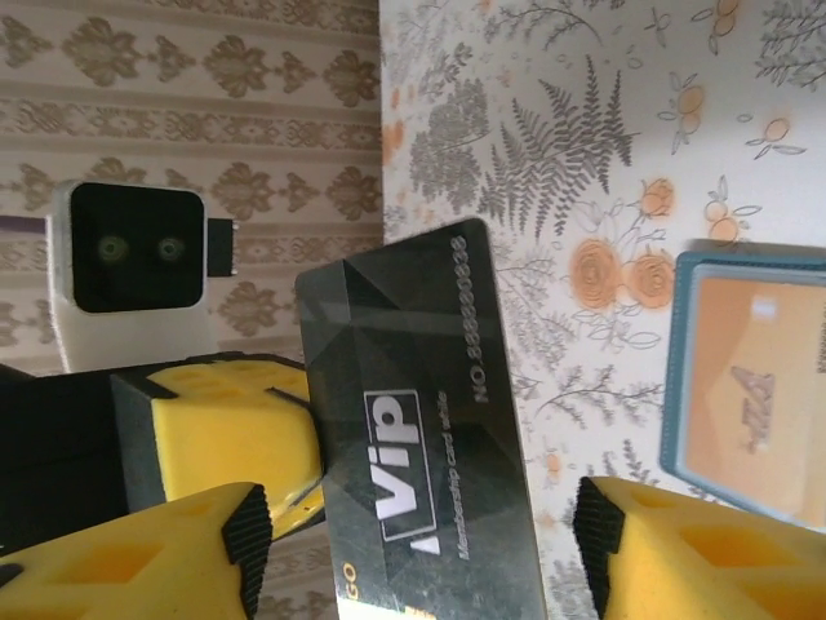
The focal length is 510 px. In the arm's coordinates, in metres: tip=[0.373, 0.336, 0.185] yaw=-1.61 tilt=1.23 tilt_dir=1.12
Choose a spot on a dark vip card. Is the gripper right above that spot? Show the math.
Dark vip card: at (413, 389)
Where the gripper would land: (423, 501)
Offset right in the picture ≈ -0.001 m
Offset up in the picture ≈ 0.021 m
Picture right, in the arm's axes = (cos(yaw), sin(yaw)) = (cos(-1.61), sin(-1.61)) = (-0.039, -0.999)
Picture up, in the arm's axes = (-sin(yaw), cos(yaw)) = (0.999, -0.039)
Move = offset right * picture right + offset up * picture up = -0.001 * (-0.039, -0.999) + 0.021 * (0.999, -0.039) = (0.021, 0.000) m
Goal = tip + move = (0.373, 0.336) + (0.021, 0.000) = (0.394, 0.336) m
Distance to move = sqrt(0.021^2 + 0.000^2) = 0.021 m
Lined up (within 0.02 m)? 0.021 >= 0.02, so no
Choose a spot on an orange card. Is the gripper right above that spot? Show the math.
Orange card: at (747, 401)
Where the gripper would land: (423, 501)
Offset right in the picture ≈ -0.048 m, after correcting for the viewing angle (in raw pixels, the point is right of the landing spot)
Offset up in the picture ≈ -0.007 m, after correcting for the viewing angle (in raw pixels, the point is above the landing spot)
Picture right, in the arm's axes = (cos(yaw), sin(yaw)) = (cos(-1.61), sin(-1.61)) = (-0.039, -0.999)
Picture up, in the arm's axes = (-sin(yaw), cos(yaw)) = (0.999, -0.039)
Move = offset right * picture right + offset up * picture up = -0.048 * (-0.039, -0.999) + (-0.007) * (0.999, -0.039) = (-0.005, 0.048) m
Goal = tip + move = (0.373, 0.336) + (-0.005, 0.048) = (0.368, 0.384) m
Distance to move = sqrt((-0.005)^2 + 0.048^2) = 0.048 m
Lined up (within 0.02 m)? 0.048 >= 0.02, so no
